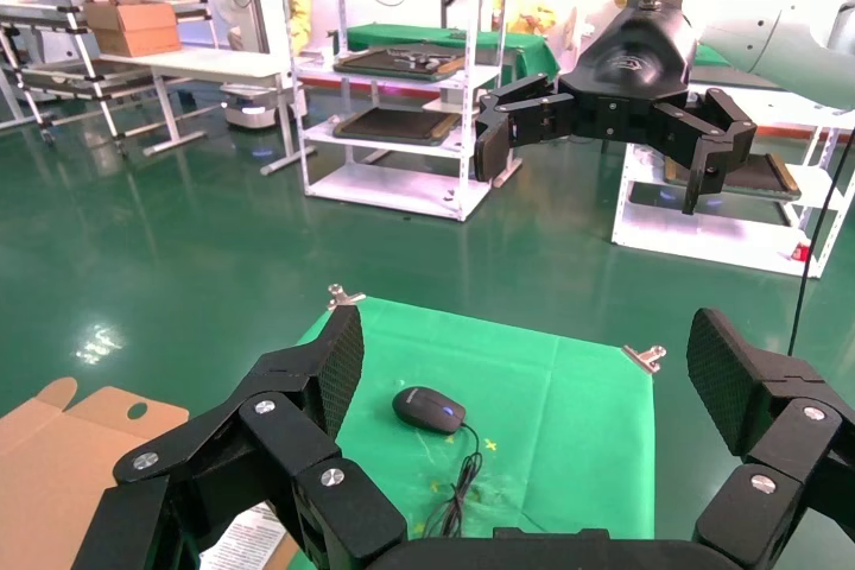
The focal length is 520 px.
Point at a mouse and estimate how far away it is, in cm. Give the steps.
Position in the image: (428, 410)
Opposite edges: (395, 398), (463, 421)
Apparent size = √((463 - 395)² + (421 - 398)²) = 72 px
True size ≈ 10.1 cm
Distance = focal length × true size / apparent size = 520 × 10.1 / 72 = 72.9 cm
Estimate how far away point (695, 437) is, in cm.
158.9
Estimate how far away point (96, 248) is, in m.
2.31
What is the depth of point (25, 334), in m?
1.84
